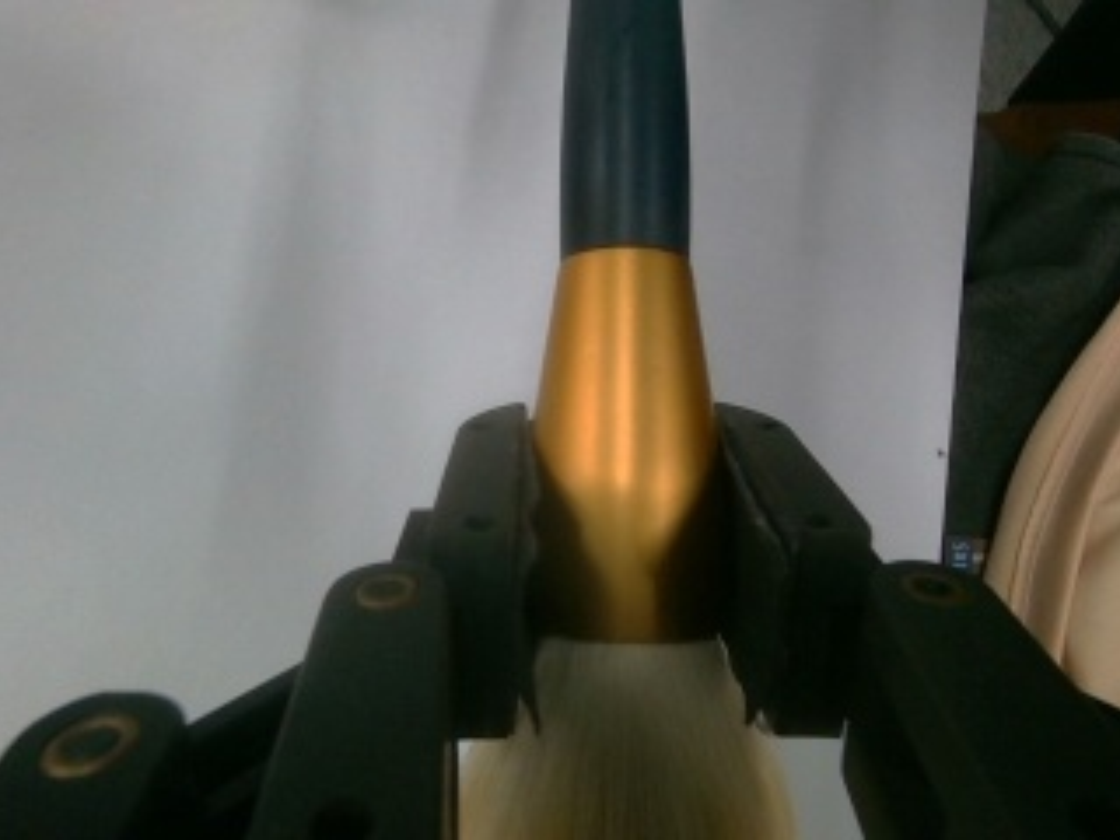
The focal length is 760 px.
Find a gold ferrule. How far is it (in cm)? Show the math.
Location: (624, 418)
Endpoints: (622, 249), (629, 638)
Size in pixels = sqrt((629 - 622)^2 + (638 - 249)^2) = 389 px
Actual size ≈ 3.9 cm
Distance from the camera = focal length * actual size / size in pixels = 760 * 3.9 / 389 = 7.6 cm
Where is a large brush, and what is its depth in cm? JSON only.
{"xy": [642, 764], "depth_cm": 7.0}
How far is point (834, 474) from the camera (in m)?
0.194
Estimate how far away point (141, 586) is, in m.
0.164
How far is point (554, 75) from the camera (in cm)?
20.6
